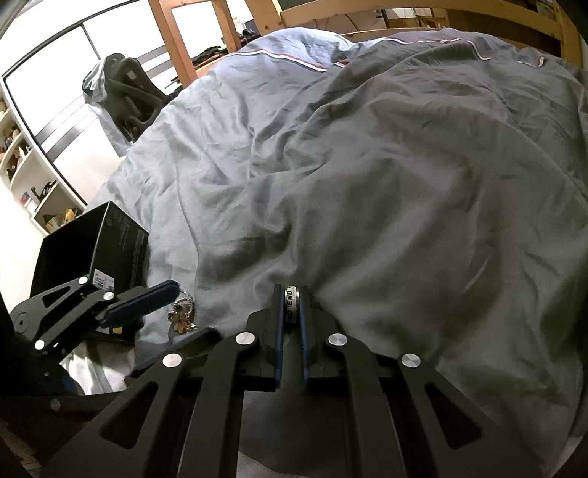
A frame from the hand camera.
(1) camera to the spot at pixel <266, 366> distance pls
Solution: 7.0 cm
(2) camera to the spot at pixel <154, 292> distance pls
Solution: 12.7 cm
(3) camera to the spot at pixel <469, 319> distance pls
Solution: 8.3 cm
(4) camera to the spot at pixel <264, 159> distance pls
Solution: 21.6 cm
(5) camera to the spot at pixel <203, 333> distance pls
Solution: 11.7 cm
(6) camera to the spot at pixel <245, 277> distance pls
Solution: 14.0 cm
